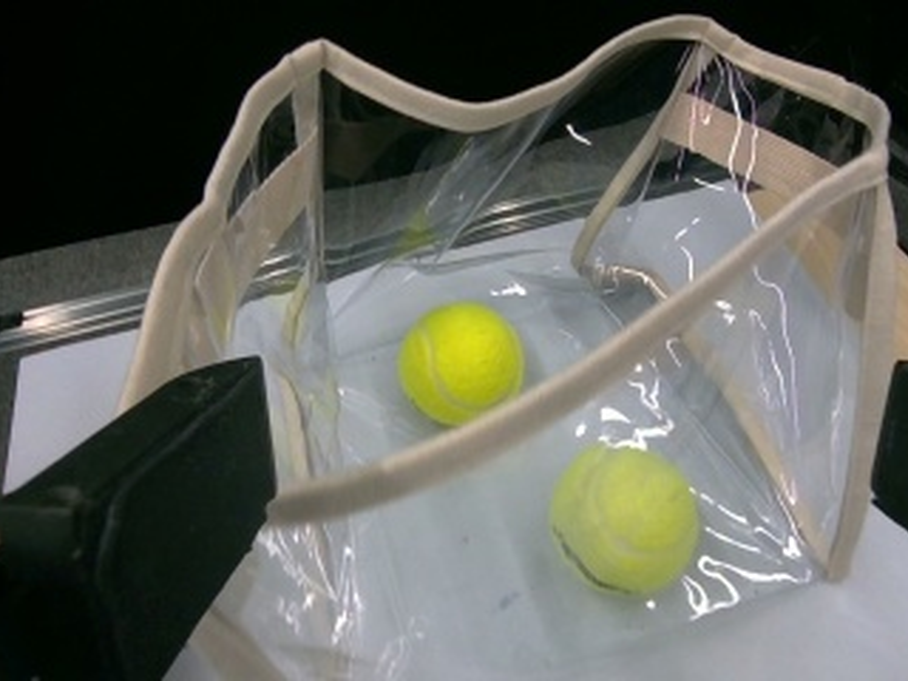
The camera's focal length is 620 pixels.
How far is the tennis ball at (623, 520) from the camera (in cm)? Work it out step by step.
True size ≈ 6.5 cm
Opposite edges: (550, 508), (698, 533)
Size in the image = √((698 − 550)² + (533 − 508)²) = 150 px
Depth = focal length × true size / size in the image = 620 × 6.5 / 150 = 26.9 cm
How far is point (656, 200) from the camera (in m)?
0.458
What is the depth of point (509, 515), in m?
0.321
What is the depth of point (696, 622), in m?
0.289
